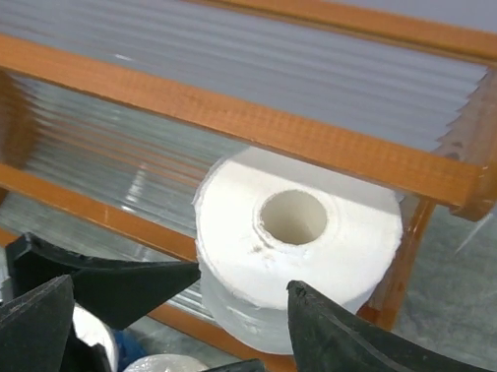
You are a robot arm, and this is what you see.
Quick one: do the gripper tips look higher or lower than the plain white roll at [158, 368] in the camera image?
In the camera image, the gripper tips appear higher than the plain white roll at [158, 368].
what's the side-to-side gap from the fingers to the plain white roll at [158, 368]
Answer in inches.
Best guess: 1.0 in left.
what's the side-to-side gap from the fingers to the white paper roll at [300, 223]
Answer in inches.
Best guess: 2.7 in right.
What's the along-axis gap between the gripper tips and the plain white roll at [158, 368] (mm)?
67 mm ahead.
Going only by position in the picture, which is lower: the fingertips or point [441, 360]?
In the picture, point [441, 360] appears lower than the fingertips.
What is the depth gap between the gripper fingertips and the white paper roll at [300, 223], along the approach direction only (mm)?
Close to 84 mm.
